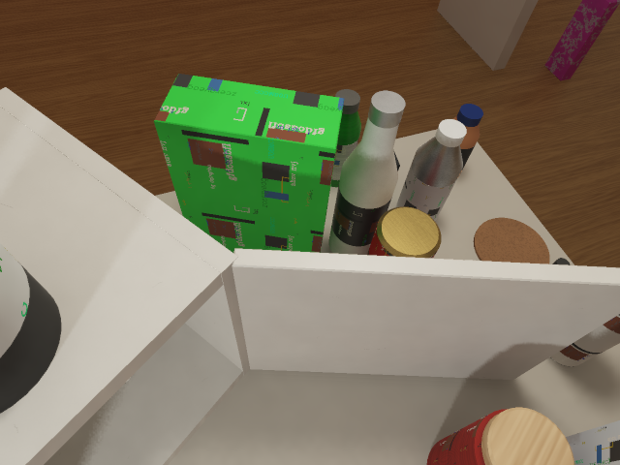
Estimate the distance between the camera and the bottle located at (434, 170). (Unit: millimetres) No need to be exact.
About 496 millimeters
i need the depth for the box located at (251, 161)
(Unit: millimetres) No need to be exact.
About 381 millimeters
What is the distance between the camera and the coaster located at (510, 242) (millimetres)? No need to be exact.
About 586 millimeters
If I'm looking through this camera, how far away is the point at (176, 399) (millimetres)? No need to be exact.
About 439 millimeters
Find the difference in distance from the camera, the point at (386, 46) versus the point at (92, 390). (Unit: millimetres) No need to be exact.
About 1762 millimeters
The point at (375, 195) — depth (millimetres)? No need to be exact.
About 444 millimeters
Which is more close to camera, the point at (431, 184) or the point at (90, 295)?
The point at (90, 295)
